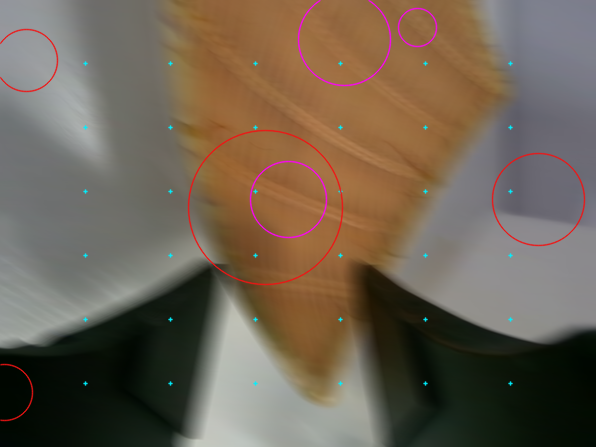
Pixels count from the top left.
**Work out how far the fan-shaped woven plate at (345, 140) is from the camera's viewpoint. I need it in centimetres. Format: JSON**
{"answer_cm": 19.4}

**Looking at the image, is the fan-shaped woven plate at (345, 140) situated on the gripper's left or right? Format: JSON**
{"answer": "right"}

